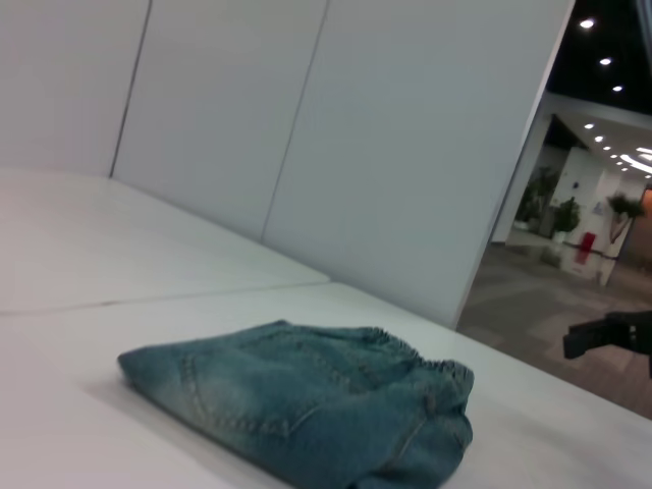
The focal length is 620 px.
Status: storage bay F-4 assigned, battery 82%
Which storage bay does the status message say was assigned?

F-4

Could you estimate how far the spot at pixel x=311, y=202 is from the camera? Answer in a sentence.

The camera is 43.5 inches from the spot at pixel x=311, y=202.

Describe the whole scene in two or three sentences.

A crumpled piece of blue denim clothing with a gathered elastic edge lies on a white surface, with white panels standing behind it. To the right, the view opens onto an indoor space with a dark floor, ceiling lights and potted plants. A dark object pokes in at the right edge.

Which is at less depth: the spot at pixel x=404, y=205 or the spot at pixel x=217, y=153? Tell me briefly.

The spot at pixel x=404, y=205.

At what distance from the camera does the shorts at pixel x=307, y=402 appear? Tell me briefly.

About 17.2 inches.

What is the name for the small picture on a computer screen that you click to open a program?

An icon

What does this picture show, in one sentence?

It shows a bunched-up blue denim garment lying on a white tabletop beside white panels, with a lit indoor area in the background.

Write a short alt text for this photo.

Crumpled blue denim garment on a white table.

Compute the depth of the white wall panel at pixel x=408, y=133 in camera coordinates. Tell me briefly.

Close to 40.0 inches.

